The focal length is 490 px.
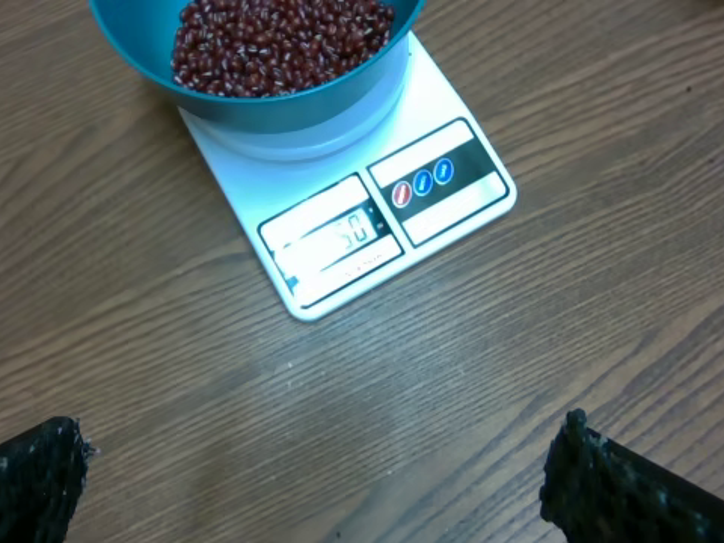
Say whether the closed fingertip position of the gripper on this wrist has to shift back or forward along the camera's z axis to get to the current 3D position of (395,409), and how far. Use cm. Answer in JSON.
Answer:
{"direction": "forward", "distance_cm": 18.2}

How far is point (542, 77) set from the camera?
1.091 ft

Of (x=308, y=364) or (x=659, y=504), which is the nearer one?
(x=659, y=504)

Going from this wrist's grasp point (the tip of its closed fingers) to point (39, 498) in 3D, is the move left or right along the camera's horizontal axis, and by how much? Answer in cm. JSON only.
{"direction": "left", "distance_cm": 4.5}

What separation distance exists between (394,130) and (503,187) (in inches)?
2.83

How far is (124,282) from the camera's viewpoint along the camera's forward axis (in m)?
0.287

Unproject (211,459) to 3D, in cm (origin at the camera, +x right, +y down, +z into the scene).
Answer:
(-8.4, 10.4, 26.5)

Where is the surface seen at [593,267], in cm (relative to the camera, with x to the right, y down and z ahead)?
(13.6, -0.2, 30.2)

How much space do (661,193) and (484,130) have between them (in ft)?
0.373

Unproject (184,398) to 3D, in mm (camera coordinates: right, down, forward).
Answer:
(-102, 73, 272)

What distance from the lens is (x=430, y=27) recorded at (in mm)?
339

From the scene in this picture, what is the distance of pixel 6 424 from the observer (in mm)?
264

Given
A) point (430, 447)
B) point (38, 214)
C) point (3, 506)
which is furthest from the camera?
point (38, 214)

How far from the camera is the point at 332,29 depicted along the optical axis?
0.271 meters

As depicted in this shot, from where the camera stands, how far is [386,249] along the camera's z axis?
282 mm

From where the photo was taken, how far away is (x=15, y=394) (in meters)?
0.268

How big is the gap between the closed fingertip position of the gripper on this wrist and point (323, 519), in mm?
194

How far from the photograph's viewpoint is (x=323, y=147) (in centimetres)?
27.4

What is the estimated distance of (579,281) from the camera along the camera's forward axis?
0.299 meters

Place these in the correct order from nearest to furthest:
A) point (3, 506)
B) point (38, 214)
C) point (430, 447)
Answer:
point (3, 506), point (430, 447), point (38, 214)

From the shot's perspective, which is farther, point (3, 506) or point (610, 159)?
point (610, 159)

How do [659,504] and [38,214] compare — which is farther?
[38,214]

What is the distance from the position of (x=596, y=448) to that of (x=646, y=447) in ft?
0.770

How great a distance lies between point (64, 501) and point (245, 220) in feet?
0.677

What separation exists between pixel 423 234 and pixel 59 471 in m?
0.228

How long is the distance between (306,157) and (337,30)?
0.233 ft

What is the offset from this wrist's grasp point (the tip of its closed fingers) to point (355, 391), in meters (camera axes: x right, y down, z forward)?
(0.004, 0.034, 0.183)
